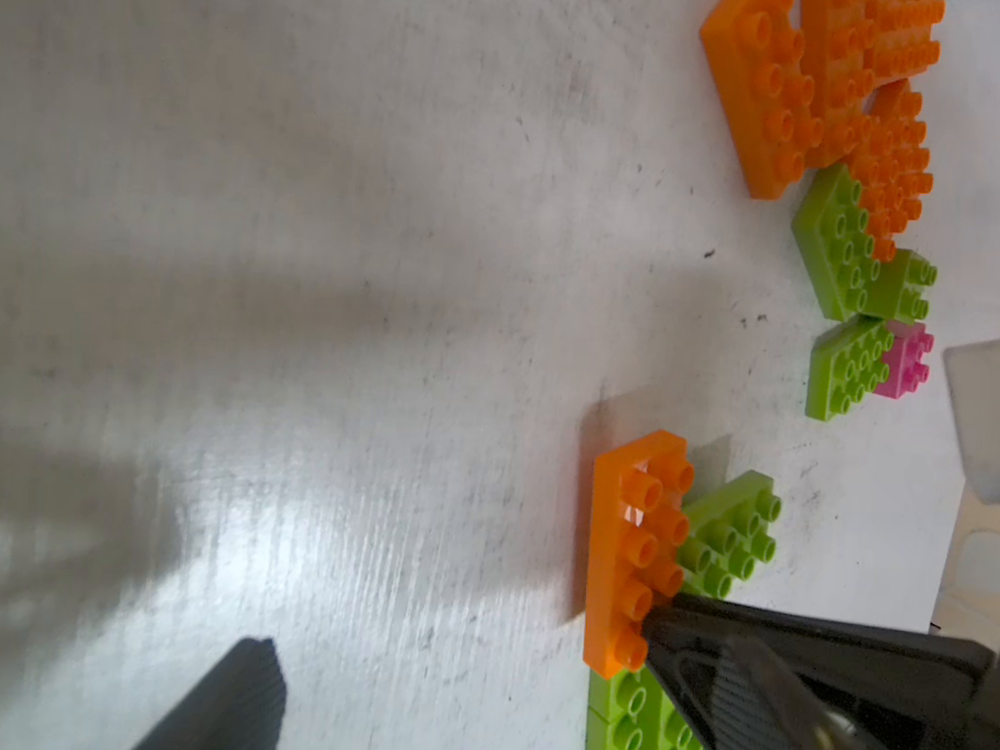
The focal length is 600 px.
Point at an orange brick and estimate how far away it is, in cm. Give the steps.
Position in the image: (643, 476)
Endpoints: (629, 669), (646, 437)
Apparent size = sqrt((646 - 629)**2 + (669 - 437)**2) = 233 px
Real size ~ 6.2 cm
Depth = focal length * real size / apparent size = 600 * 6.2 / 233 = 16.0 cm
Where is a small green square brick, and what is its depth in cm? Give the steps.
Position in the image: (834, 241)
Endpoints: (818, 173), (853, 314)
Apparent size = sqrt((853 - 818)**2 + (314 - 173)**2) = 145 px
Real size ~ 6.3 cm
Depth = focal length * real size / apparent size = 600 * 6.3 / 145 = 26.1 cm
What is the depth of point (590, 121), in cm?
15.3
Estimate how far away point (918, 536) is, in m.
0.476
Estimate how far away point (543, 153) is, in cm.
14.5
